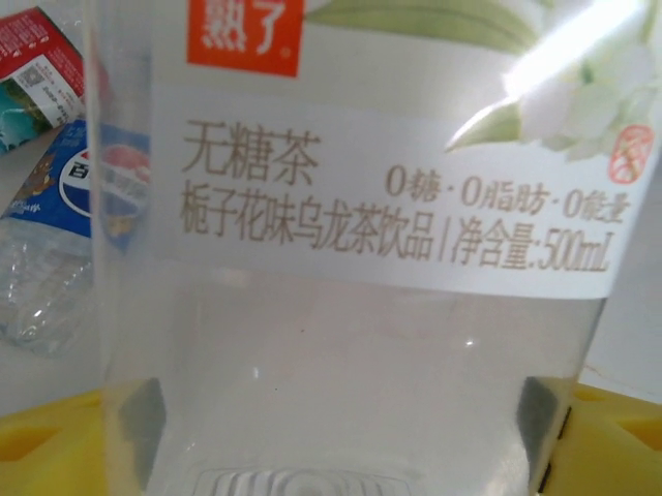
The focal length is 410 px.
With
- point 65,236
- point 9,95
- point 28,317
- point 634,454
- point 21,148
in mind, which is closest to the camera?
point 634,454

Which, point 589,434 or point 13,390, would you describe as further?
point 13,390

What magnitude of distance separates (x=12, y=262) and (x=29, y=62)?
0.14 m

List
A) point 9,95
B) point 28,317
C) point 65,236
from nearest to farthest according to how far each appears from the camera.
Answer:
point 28,317
point 65,236
point 9,95

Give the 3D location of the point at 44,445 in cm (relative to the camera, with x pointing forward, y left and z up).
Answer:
(6.3, 4.5, -3.1)

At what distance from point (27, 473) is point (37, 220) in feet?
0.67

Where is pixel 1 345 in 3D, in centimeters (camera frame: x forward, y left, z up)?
(23.3, 19.1, -5.7)

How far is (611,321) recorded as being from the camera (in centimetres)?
30.1

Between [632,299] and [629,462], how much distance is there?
31.5 cm

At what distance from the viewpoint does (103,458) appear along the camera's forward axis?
0.07 meters

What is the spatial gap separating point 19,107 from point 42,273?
121 mm

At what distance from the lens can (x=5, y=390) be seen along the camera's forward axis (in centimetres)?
22.5

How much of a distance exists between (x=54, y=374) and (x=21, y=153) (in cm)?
15.8

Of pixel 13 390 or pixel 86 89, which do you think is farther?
pixel 86 89

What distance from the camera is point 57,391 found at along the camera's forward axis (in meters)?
0.23

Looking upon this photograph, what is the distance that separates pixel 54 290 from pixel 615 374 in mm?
361

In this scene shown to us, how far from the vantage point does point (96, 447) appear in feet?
0.23

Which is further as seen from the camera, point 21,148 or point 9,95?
point 21,148

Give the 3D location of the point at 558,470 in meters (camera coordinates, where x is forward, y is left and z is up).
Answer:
(0.079, -0.045, -0.044)

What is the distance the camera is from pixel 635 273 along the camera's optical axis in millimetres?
323

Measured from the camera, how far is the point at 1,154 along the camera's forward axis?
0.26 meters

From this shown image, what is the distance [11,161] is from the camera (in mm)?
277

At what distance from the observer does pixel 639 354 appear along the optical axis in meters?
0.29
